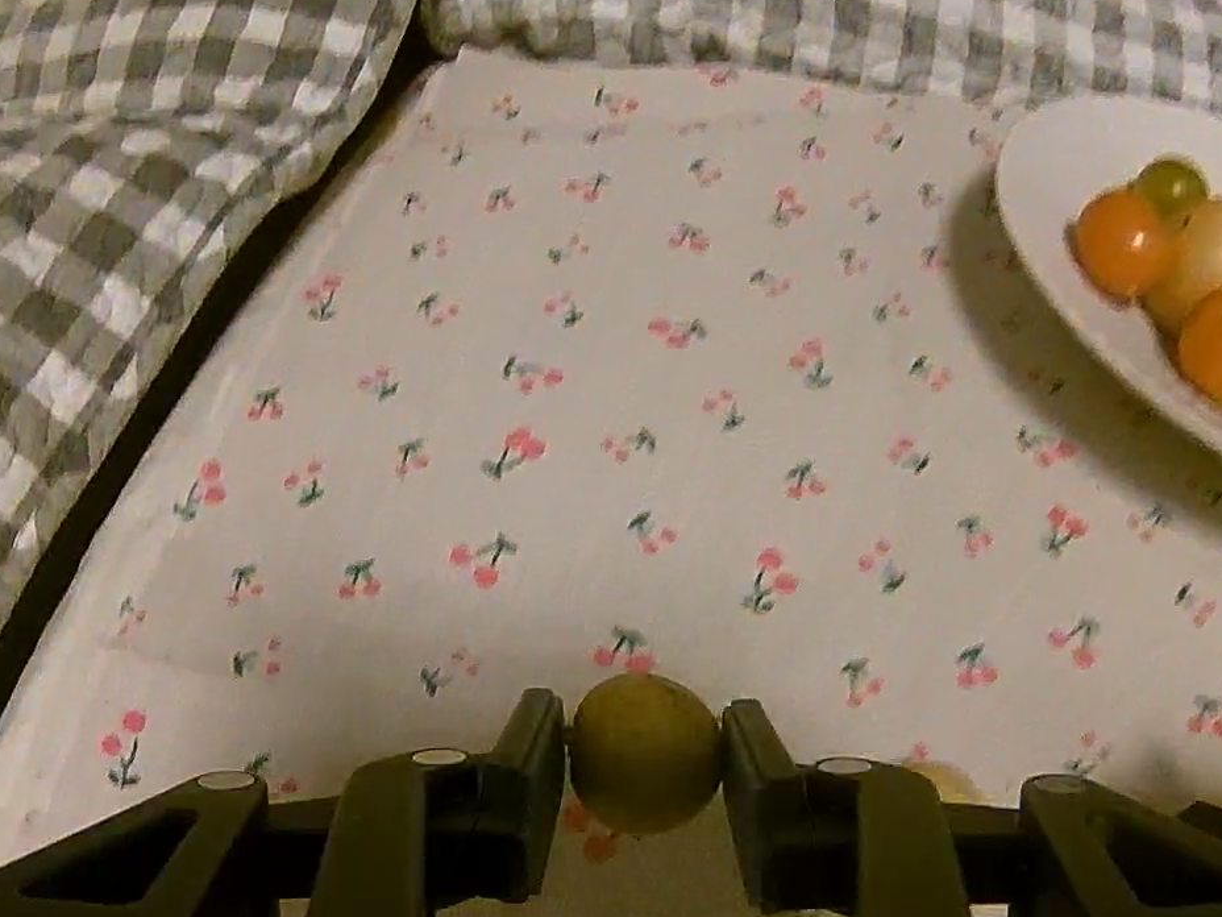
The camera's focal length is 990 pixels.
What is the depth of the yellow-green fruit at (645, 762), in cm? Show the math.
Actual size ≈ 2.5 cm
Edge pixels: (645, 673), (645, 834)
Size in pixels = 834 − 673 = 161 px
Depth = focal length × actual size ÷ size in pixels = 990 × 2.5 ÷ 161 = 15.4 cm
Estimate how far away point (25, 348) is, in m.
0.223
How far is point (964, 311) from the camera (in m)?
0.304
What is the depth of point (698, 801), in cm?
14.6
